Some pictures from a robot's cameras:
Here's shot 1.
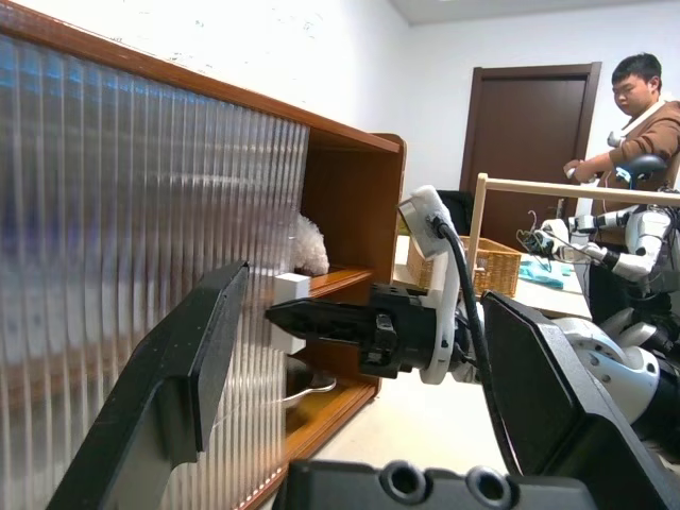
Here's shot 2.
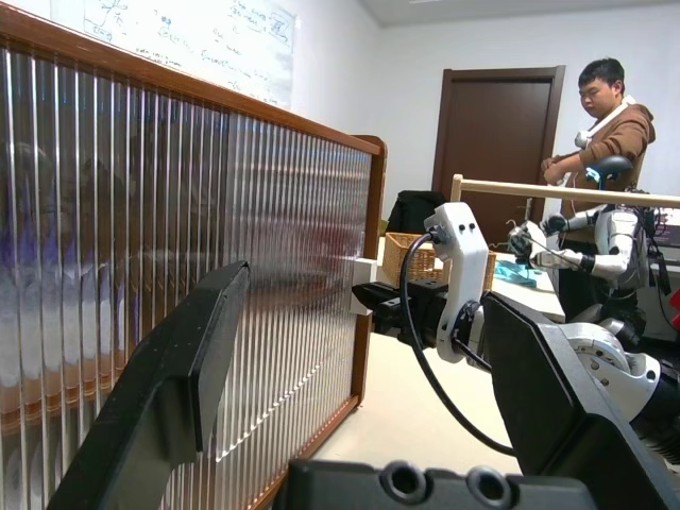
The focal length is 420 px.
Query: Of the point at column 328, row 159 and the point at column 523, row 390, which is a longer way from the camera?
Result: the point at column 328, row 159
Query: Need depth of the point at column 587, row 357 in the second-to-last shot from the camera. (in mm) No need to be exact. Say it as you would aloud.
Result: two hundred ninety-one millimetres
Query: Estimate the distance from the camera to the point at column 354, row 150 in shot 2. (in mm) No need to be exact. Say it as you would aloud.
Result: four hundred eight millimetres
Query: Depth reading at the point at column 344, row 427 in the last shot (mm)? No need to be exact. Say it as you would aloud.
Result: five hundred three millimetres
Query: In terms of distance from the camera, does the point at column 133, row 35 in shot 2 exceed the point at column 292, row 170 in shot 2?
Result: yes
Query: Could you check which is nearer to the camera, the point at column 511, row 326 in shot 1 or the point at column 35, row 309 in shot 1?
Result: the point at column 511, row 326 in shot 1
